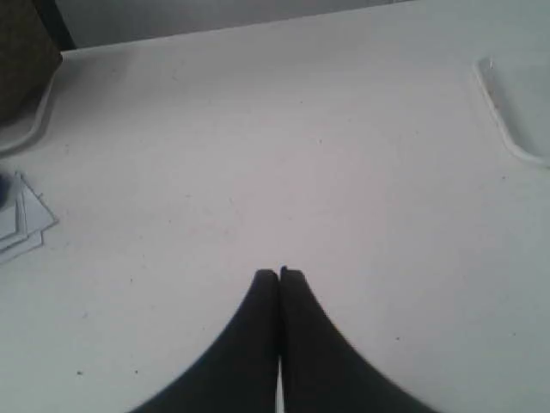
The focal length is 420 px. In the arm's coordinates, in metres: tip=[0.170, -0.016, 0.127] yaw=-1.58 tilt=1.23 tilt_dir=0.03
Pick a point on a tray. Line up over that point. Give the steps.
Tray: pixel (515, 107)
Where the gripper would land: below the picture
Offset right in the picture ≈ 0.218 m
Offset up in the picture ≈ 0.293 m
Picture right, in the arm's axes = (cos(yaw), sin(yaw)) = (cos(-1.58), sin(-1.58)) = (-0.009, -1.000)
Picture up, in the arm's axes = (-sin(yaw), cos(yaw)) = (1.000, -0.009)
Move = offset right × picture right + offset up × picture up = 0.218 × (-0.009, -1.000) + 0.293 × (1.000, -0.009) = (0.291, -0.221) m
New position = tip + move = (0.170, -0.016) + (0.291, -0.221) = (0.461, -0.237) m
Length of the move = √(0.291² + (-0.221)²) = 0.365 m
Already lined up (within 0.02 m)? 0.365 ≥ 0.02, so no
